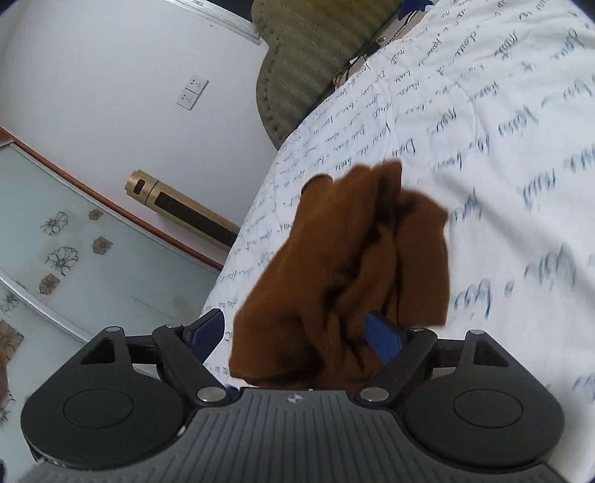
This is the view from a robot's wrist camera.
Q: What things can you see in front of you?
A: I can see a brown cloth on a white patterned bed sheet, a padded headboard, a wall socket, a long gold and black object, and glossy panels with flower designs.
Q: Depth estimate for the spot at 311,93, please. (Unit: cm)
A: About 111.3 cm
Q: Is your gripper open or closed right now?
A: My gripper is open, with its two fingers spread apart.
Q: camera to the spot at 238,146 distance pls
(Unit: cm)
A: About 125.0 cm
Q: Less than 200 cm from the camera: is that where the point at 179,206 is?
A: Yes
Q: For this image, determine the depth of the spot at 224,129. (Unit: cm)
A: About 120.4 cm
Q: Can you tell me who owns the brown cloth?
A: I can't tell who owns the brown cloth just from what I see.
